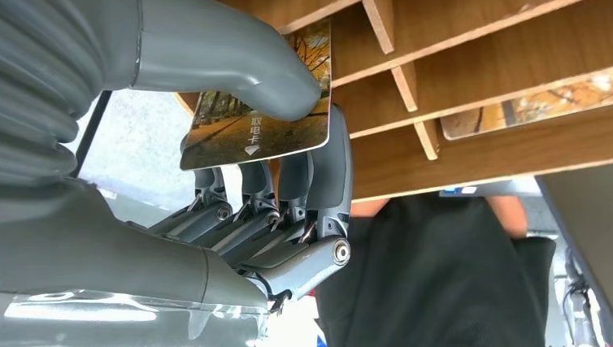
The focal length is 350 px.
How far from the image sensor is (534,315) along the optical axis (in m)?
0.595

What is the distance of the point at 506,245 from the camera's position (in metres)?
0.631

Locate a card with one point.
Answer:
(260, 128)

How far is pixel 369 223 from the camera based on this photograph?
0.696 metres

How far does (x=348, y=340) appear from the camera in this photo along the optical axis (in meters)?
0.630

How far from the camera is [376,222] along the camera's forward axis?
691 mm

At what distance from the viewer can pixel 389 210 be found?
2.210 ft
